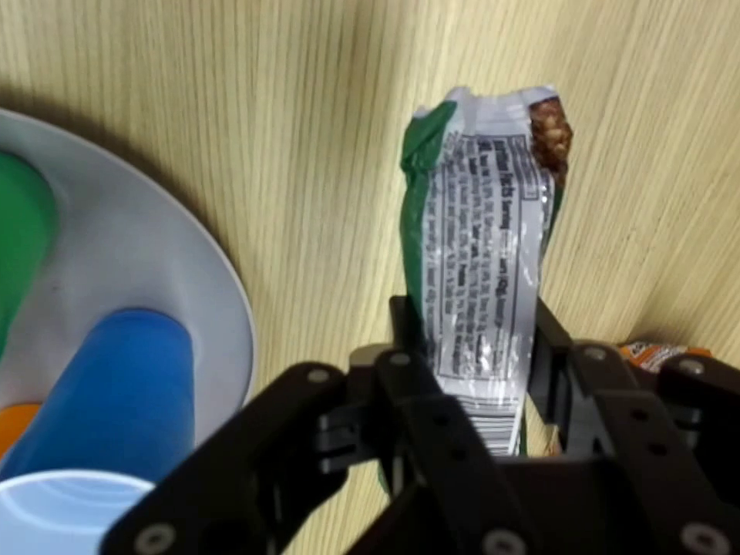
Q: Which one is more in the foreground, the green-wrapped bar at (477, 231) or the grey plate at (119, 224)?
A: The green-wrapped bar is closest.
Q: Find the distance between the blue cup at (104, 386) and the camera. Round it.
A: It's about 24 cm away.
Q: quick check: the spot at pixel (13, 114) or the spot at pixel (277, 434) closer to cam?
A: The spot at pixel (277, 434) is in front.
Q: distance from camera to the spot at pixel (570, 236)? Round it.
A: About 32 cm.
